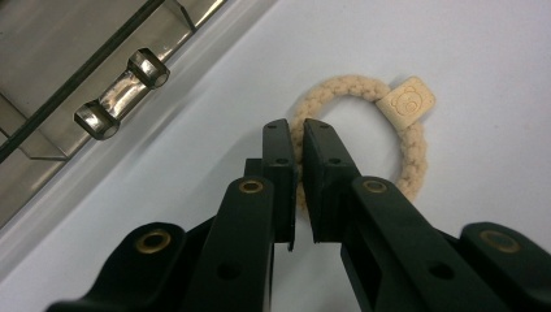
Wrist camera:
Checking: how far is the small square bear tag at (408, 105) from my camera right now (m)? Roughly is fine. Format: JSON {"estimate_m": 0.10}
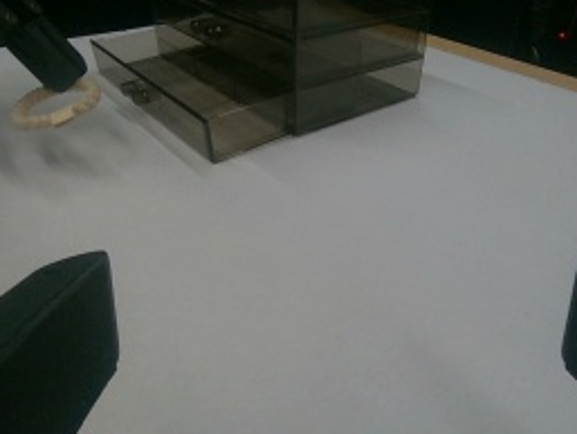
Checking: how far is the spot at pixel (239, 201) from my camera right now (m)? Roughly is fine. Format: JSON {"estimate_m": 0.29}
